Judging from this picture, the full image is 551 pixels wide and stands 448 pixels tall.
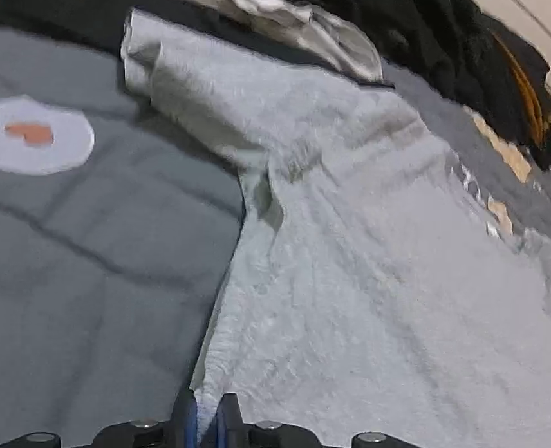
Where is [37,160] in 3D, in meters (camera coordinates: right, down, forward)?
(-0.117, -0.035, 0.219)

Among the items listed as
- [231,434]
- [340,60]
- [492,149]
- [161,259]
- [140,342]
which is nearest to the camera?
[231,434]

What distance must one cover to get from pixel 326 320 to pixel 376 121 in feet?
0.69

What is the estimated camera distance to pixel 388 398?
0.24 metres

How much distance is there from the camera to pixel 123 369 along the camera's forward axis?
17.8cm

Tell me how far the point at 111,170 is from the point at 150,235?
45mm

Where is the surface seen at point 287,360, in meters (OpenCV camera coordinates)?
(0.006, 0.062, 0.215)

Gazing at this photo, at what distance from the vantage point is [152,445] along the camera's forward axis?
0.09 m

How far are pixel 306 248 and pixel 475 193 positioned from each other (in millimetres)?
376

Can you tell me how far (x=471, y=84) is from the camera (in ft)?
2.94

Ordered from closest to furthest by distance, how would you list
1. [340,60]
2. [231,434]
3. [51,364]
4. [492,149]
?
[231,434], [51,364], [340,60], [492,149]

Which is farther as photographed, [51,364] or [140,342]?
[140,342]

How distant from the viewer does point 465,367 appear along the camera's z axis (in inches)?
12.07

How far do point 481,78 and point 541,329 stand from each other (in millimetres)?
640

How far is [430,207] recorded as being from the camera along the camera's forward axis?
43.1cm

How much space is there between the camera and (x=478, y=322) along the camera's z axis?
357 mm

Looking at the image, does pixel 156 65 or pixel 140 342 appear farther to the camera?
pixel 156 65

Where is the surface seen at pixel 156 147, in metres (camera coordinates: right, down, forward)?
(-0.069, -0.046, 0.277)

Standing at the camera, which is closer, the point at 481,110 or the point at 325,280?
the point at 325,280

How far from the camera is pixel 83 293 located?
18.9cm

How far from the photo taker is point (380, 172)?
39.6 centimetres

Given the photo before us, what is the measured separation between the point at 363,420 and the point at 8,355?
16.6cm

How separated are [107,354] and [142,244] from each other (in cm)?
6.2
